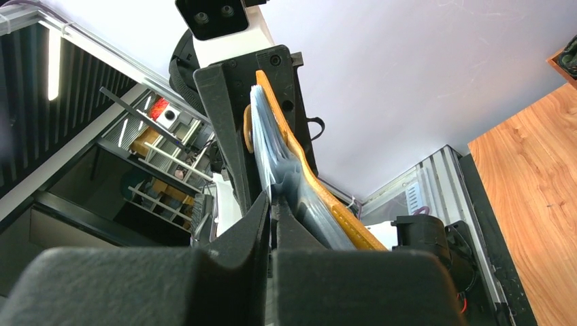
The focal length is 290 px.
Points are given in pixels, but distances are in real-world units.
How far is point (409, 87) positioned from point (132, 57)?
623mm

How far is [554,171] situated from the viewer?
44.4 cm

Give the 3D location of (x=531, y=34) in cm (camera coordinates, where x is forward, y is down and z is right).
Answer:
(49.5, -21.7, 41.9)

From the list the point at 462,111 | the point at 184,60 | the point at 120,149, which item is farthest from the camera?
the point at 120,149

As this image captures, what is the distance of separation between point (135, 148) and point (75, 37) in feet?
13.06

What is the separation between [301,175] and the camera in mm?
130

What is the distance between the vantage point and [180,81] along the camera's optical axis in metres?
0.29

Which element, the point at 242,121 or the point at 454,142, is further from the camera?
the point at 454,142

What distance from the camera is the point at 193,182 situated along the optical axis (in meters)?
4.40

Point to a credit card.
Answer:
[269,146]

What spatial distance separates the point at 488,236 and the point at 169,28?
73.2 cm

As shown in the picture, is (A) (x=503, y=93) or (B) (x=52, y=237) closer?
(A) (x=503, y=93)

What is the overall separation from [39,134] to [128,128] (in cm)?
133.7

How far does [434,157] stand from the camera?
2.263 ft

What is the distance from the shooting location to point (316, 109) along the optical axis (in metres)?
0.68

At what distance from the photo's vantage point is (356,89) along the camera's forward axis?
0.63m

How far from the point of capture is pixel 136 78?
0.70 metres

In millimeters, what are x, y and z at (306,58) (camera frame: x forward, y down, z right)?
(604, -212, 43)
